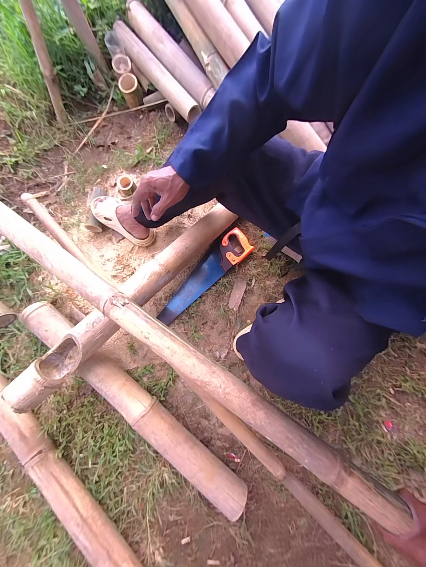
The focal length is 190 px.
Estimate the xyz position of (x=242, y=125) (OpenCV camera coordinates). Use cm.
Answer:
(5.1, -27.2, 32.5)

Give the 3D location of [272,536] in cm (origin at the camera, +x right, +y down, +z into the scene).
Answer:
(17.2, 74.0, 55.2)

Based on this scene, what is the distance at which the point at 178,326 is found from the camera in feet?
2.23

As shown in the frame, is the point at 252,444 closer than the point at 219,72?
Yes

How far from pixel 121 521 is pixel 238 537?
1.101ft

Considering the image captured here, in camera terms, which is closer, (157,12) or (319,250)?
(319,250)

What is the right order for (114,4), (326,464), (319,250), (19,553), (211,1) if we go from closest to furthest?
(319,250)
(326,464)
(19,553)
(211,1)
(114,4)

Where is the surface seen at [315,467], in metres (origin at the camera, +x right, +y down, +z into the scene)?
(0.187, 0.336, 0.345)

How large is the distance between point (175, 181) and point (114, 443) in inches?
29.82

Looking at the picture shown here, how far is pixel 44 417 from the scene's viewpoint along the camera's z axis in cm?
58.8

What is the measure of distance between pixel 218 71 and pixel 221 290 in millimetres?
744

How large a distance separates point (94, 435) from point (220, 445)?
39.5 cm

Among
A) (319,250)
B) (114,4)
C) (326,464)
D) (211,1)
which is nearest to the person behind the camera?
(319,250)

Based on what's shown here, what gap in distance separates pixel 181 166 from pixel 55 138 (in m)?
0.89

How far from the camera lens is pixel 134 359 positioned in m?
0.65

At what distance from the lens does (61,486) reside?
51.4 centimetres

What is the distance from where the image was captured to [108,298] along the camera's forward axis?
0.42m

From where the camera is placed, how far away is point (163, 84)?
2.402ft

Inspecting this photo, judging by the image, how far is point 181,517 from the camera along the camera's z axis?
1.793ft

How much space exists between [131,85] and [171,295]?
89.1 cm

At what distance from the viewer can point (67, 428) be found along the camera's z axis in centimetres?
58.6

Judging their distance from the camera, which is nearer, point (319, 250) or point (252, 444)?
point (319, 250)

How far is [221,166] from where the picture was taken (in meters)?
0.39
